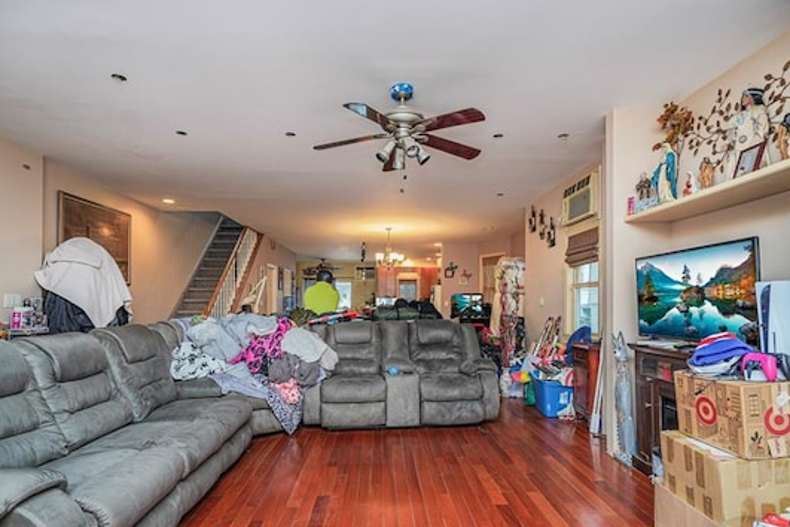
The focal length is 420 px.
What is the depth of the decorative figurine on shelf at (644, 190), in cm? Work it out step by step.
Opposite edges: (641, 175), (647, 209)
True size: about 27.3 cm
Apparent size = sqrt((647 - 641)^2 + (209 - 175)^2) = 35 px
Depth = focal length * true size / apparent size = 420 * 27.3 / 35 = 327.6 cm
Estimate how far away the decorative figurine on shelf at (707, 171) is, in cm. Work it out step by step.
Opposite edges: (707, 157), (706, 188)
True size: about 21.7 cm
Apparent size = sqrt((707 - 706)^2 + (188 - 157)^2) = 31 px
Depth = focal length * true size / apparent size = 420 * 21.7 / 31 = 294.0 cm
